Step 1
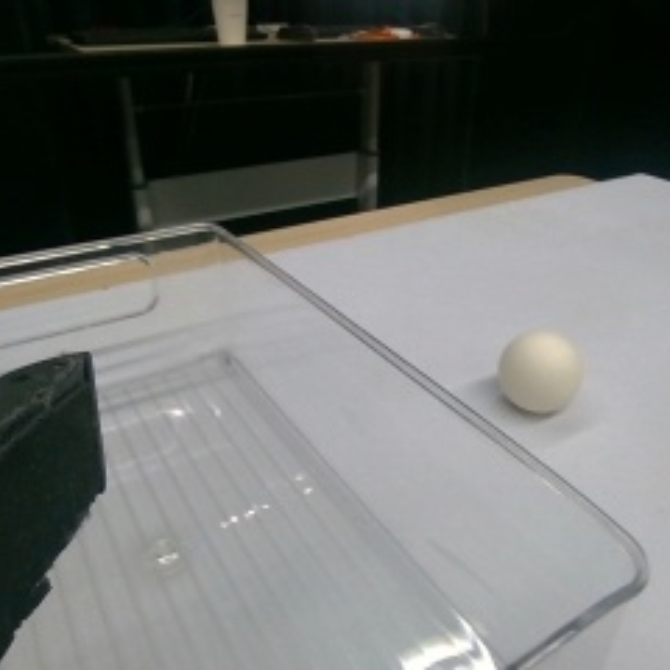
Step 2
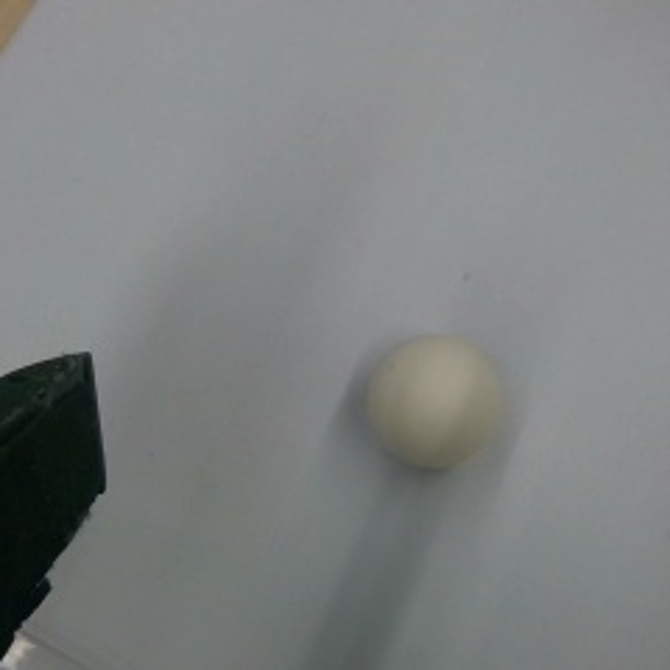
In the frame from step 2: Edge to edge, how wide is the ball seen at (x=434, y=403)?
around 4.0 cm

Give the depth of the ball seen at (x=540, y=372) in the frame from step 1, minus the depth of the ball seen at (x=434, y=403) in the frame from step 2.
11.7 cm

